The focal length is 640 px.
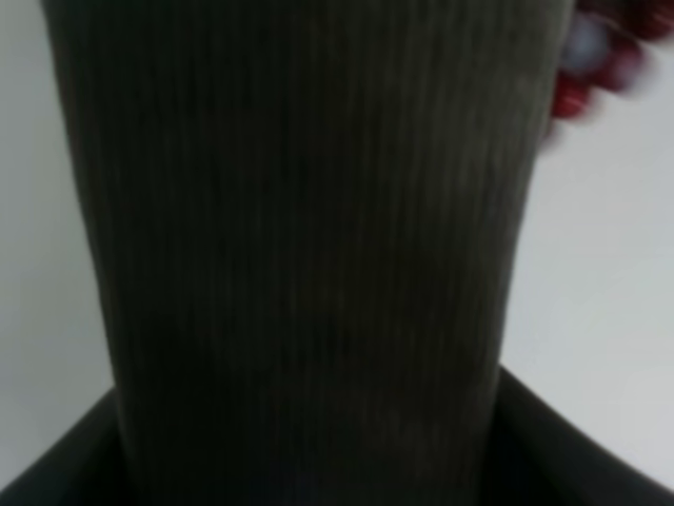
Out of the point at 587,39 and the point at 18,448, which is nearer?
the point at 587,39

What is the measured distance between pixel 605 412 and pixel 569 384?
20 millimetres

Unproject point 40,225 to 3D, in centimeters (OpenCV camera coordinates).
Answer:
(-11.3, -1.5, 24.3)

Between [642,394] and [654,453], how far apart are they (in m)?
0.027

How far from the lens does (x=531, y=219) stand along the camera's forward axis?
0.255m

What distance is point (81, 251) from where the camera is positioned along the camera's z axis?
0.246 metres

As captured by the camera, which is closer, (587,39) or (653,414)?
(587,39)

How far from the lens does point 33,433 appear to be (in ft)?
0.844

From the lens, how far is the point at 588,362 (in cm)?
26.7

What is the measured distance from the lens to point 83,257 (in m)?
0.247

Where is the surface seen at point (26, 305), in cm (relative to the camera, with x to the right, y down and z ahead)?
(-12.1, 1.5, 24.8)

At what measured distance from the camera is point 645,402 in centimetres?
27.2

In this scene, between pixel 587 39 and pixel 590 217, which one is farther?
pixel 590 217

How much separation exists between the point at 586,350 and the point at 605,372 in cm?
1.3

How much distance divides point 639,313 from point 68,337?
0.227 meters

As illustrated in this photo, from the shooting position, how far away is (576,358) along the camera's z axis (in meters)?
0.266

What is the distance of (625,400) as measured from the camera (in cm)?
27.1

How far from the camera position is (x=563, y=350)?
0.265 meters

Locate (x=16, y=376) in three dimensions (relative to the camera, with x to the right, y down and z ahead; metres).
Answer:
(-0.127, 0.043, 0.253)

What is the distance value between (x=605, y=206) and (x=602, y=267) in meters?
0.024

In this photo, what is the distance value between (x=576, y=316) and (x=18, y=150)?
0.733 feet
